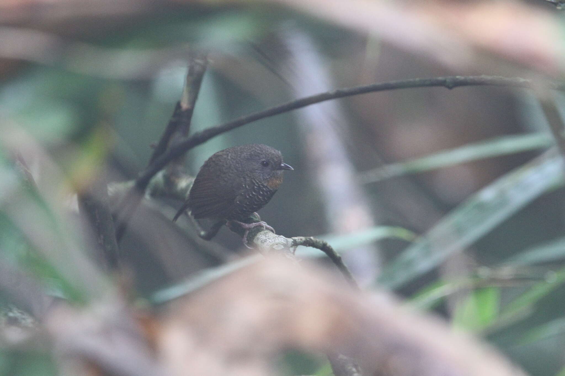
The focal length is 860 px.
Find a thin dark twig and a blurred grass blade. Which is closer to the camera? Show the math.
Thin dark twig: at (167, 138), depth ≈ 52.7 cm
Blurred grass blade: at (461, 155), depth ≈ 78.3 cm
Compare the depths: 52.7 < 78.3
Answer: thin dark twig
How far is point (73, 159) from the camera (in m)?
0.421
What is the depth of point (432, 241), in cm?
67.9
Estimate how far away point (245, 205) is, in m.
0.442
